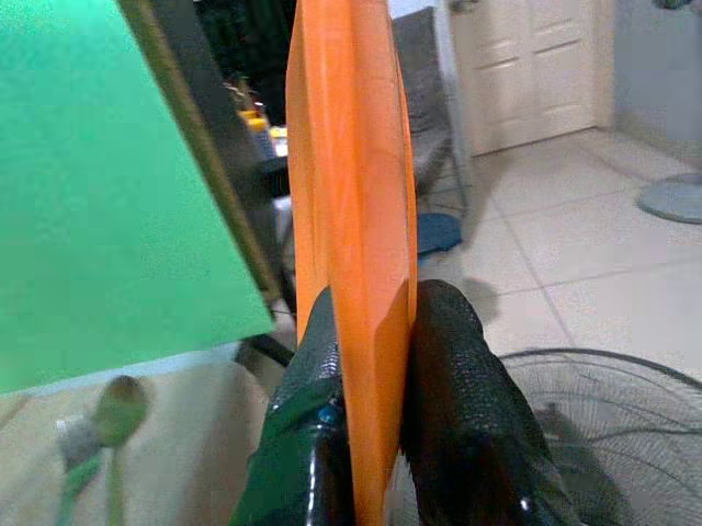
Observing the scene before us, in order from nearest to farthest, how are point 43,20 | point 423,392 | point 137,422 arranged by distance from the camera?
point 423,392 → point 43,20 → point 137,422

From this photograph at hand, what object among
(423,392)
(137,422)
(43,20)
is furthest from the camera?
(137,422)

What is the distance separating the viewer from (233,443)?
1.085ft

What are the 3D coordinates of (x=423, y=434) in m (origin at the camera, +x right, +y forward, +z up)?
(0.010, 0.062, -0.025)

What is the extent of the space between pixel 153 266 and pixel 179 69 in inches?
6.09

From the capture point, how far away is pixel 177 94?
32.0 centimetres

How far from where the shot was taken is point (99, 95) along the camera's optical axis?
298mm

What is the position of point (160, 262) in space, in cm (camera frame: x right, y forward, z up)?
(-15.4, 35.9, -0.4)

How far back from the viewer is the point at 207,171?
0.337 metres

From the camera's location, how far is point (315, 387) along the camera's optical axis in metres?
0.063

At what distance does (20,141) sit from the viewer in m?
0.316

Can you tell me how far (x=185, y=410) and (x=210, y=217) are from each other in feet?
0.513

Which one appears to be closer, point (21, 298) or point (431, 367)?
point (431, 367)

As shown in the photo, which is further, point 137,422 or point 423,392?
point 137,422

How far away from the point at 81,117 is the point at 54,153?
38mm

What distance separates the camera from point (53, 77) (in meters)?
0.293

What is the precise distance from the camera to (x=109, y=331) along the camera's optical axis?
15.63 inches

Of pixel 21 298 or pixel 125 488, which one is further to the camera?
pixel 21 298

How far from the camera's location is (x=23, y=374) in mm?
433

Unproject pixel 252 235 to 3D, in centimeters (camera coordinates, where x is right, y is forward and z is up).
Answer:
(-8.5, 38.7, 1.9)

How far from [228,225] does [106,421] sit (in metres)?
0.180

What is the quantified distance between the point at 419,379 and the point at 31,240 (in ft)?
1.301

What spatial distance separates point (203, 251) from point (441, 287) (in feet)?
0.978
